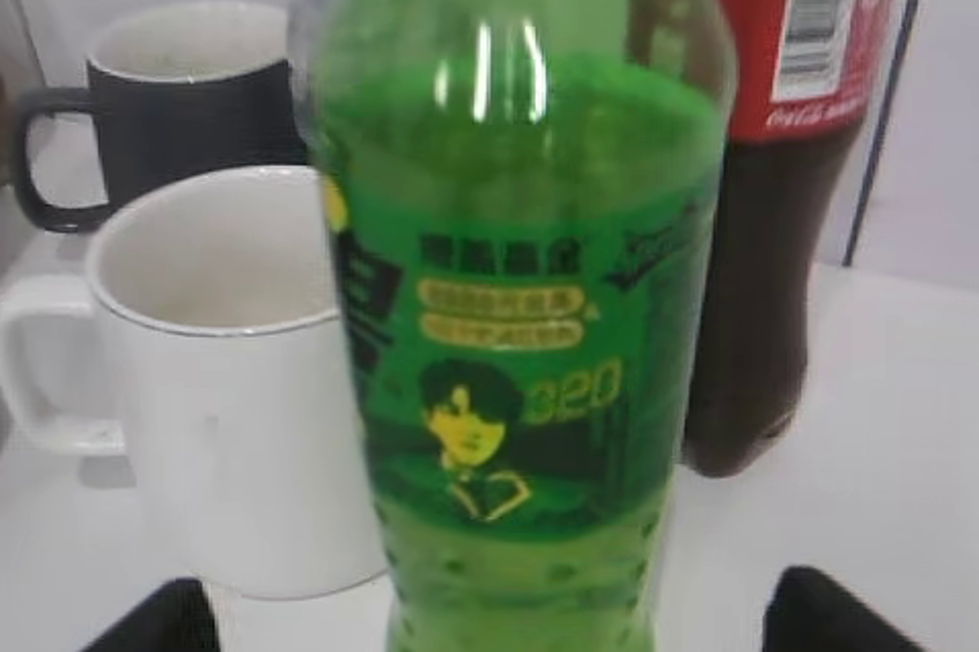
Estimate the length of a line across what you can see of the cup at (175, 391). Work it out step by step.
Real span ≈ 10.0 cm
Edge pixels: (142, 198), (208, 578)
Apparent span = √((208 − 142)² + (578 − 198)²) = 386 px
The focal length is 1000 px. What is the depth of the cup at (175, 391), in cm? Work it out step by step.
Depth = focal length × real span / apparent span = 1000 × 10.0 / 386 = 25.9 cm
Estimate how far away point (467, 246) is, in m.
0.133
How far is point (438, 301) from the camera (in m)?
0.139
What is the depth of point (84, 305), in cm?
24.8
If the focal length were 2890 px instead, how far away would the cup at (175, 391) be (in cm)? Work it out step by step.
Depth = focal length × real span / apparent span = 2890 × 10.0 / 386 = 74.9 cm
